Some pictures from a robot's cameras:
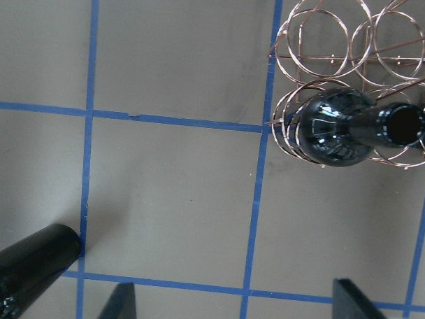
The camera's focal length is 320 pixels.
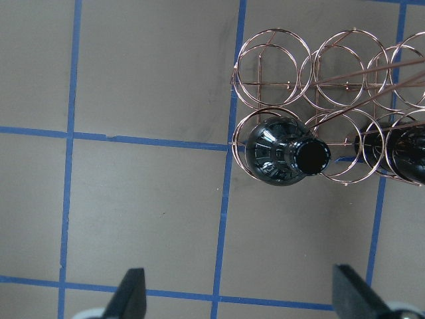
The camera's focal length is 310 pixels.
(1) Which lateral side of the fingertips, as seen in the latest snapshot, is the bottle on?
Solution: right
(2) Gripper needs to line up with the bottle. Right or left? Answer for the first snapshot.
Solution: left
